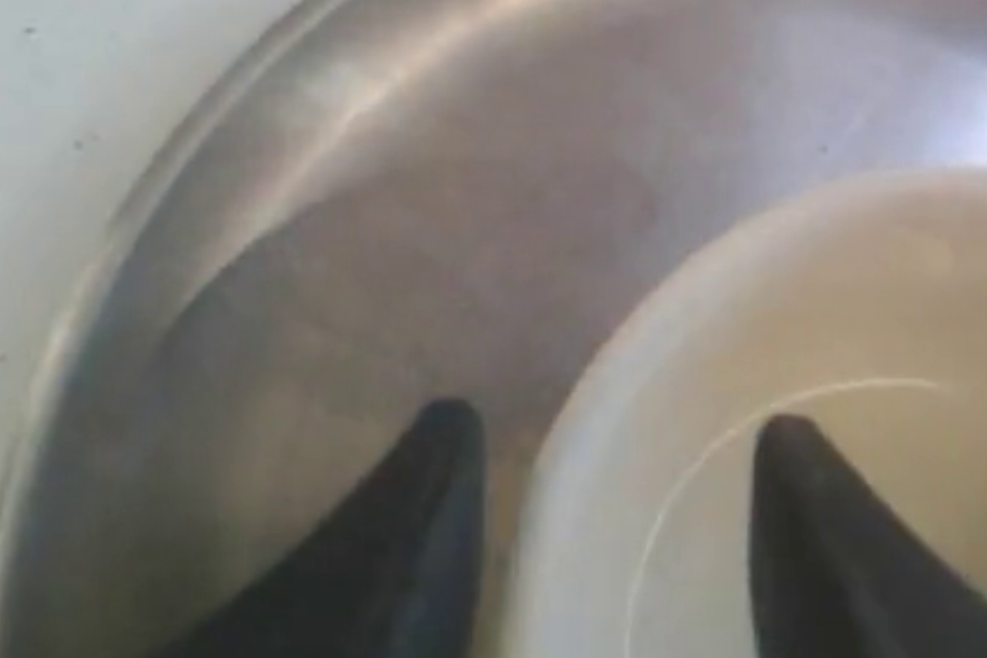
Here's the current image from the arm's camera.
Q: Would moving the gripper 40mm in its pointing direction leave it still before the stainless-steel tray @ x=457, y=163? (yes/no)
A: yes
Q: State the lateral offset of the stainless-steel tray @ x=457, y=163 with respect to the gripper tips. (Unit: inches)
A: left: 1.0
